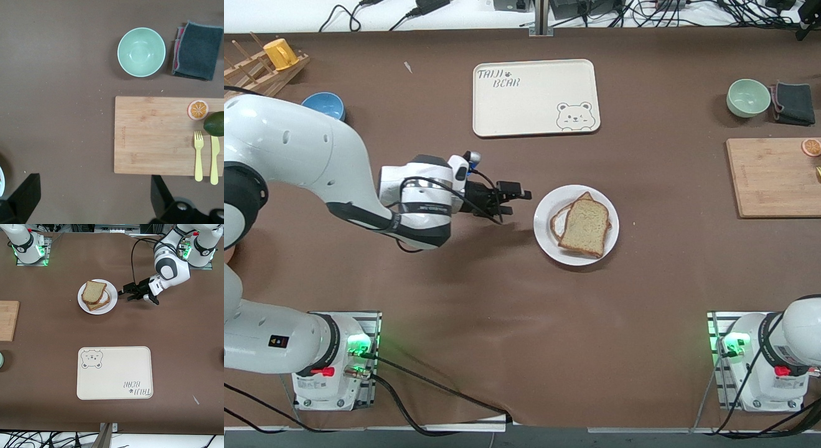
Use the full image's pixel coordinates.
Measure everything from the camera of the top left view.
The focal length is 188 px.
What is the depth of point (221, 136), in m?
0.493
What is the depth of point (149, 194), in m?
0.601
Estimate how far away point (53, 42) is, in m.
0.528
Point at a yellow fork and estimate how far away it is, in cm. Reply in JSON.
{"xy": [198, 156], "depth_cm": 54.7}
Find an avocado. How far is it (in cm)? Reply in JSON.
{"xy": [220, 123], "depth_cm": 47.4}
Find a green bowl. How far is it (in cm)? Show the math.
Location: (141, 51)
Opposite edges: (141, 27), (141, 77)
Size in pixels = 77 − 27 = 50 px
True size ≈ 12.1 cm
Distance from the camera = focal length × true size / size in pixels = 188 × 12.1 / 50 = 45.5 cm
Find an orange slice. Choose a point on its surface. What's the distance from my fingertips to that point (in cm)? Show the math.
Where the fingertips would meet: pixel (97, 179), depth ≈ 16.4 cm
Orange slice: pixel (197, 110), depth ≈ 52.2 cm
Forward = object depth − fingertip depth = 52.2 − 16.4 = 35.8 cm
Right of the fingertips ≈ 25.6 cm
Down from the fingertips ≈ -6.1 cm
Distance = √(forward² + right² + down²) = √(35.8² + 25.6² + (-6.1)²) = 44.4 cm
